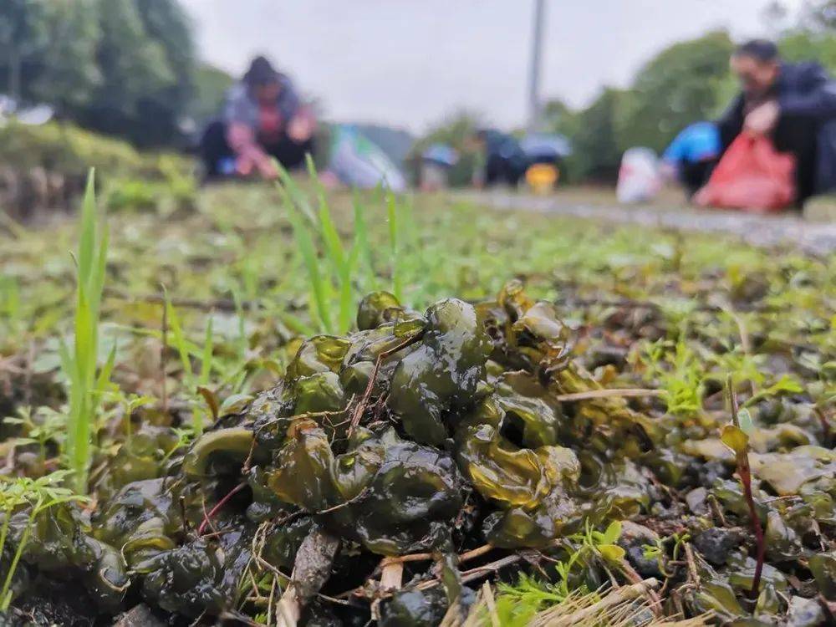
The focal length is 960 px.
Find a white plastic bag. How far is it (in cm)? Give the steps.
Pixel: (638, 176)
Edges: (632, 203), (644, 148)
Size in the image = √((644 − 632)² + (203 − 148)²) = 56 px
Actual size ≈ 26.7 cm
Distance = focal length × actual size ÷ size in the image = 960 × 26.7 ÷ 56 = 457.7 cm
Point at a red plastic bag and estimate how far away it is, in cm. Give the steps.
Pixel: (751, 177)
Edges: (694, 196), (794, 165)
Size in the image = √((794 − 694)² + (196 − 165)²) = 105 px
Actual size ≈ 37.4 cm
Distance = focal length × actual size ÷ size in the image = 960 × 37.4 ÷ 105 = 341.9 cm
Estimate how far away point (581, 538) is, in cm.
148.9
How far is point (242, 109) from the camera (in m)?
4.332
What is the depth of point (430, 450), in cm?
147.9
